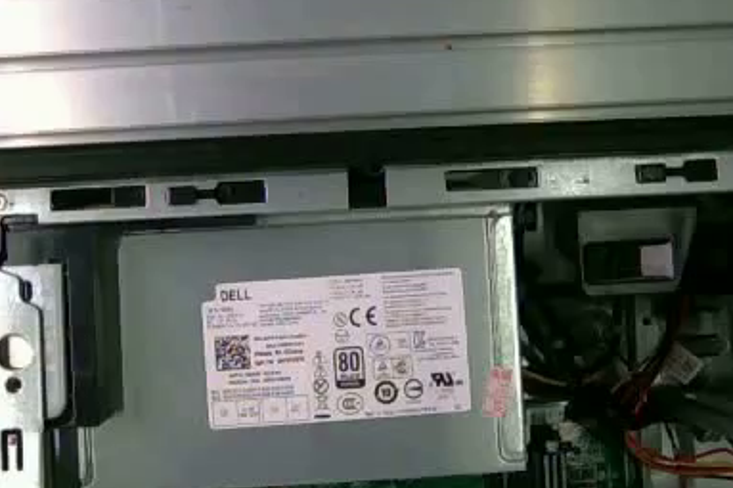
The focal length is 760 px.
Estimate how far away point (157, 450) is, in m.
0.220
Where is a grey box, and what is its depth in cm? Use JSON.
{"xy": [159, 444], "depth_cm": 22.0}
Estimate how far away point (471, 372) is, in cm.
22.3
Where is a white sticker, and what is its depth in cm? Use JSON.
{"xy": [343, 347], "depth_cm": 22.2}
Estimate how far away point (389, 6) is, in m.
0.387
